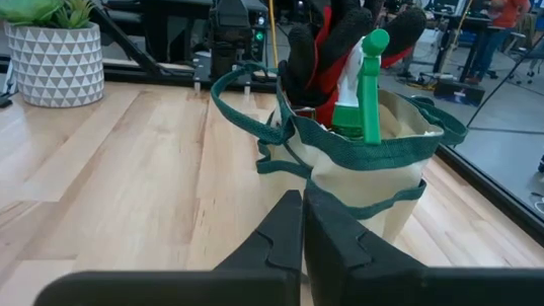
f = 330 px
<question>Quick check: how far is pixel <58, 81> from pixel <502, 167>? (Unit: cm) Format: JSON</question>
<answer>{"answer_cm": 296.9}</answer>
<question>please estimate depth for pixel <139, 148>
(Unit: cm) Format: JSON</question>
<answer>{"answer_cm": 45.8}</answer>
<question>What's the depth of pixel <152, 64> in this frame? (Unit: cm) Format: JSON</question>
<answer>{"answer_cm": 70.0}</answer>
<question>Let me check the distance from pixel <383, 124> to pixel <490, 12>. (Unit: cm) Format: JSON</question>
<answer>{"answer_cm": 467.0}</answer>
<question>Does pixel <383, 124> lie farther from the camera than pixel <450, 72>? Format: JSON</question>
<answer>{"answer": false}</answer>
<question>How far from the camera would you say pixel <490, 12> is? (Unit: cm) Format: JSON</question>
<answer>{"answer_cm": 386.4}</answer>
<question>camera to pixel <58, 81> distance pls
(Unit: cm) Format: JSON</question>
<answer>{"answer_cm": 51.8}</answer>
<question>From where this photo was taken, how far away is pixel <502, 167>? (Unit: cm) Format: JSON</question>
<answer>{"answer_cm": 255.1}</answer>
